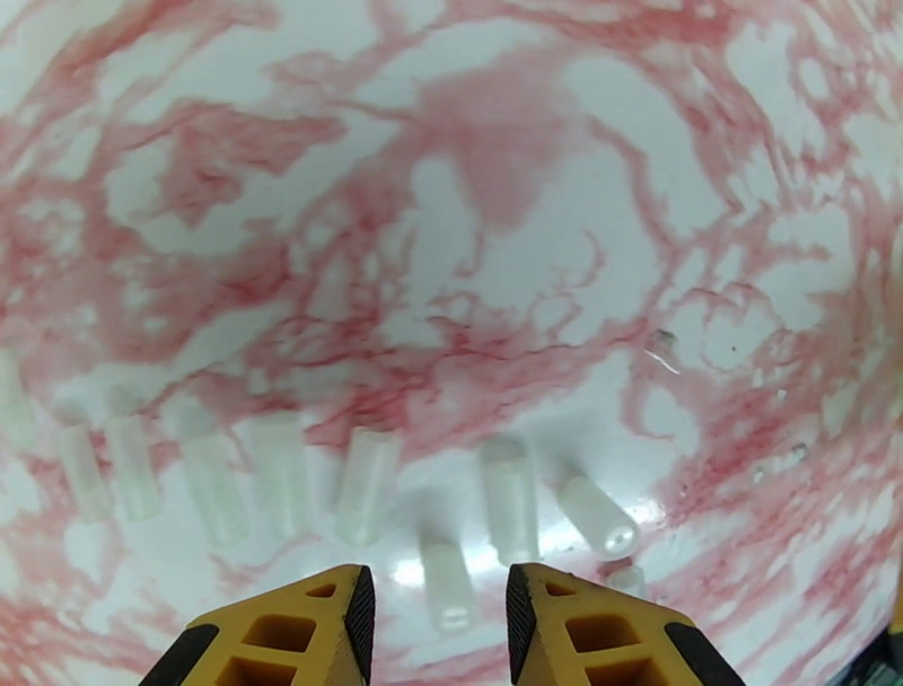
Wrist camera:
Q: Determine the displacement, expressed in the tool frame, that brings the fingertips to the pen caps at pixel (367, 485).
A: Left by 2.6 centimetres, down by 2.4 centimetres, forward by 5.5 centimetres
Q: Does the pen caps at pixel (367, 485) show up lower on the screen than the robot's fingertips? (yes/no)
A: No
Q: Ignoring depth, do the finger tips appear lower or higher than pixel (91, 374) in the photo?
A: Lower
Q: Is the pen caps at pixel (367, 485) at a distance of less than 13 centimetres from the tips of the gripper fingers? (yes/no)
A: Yes
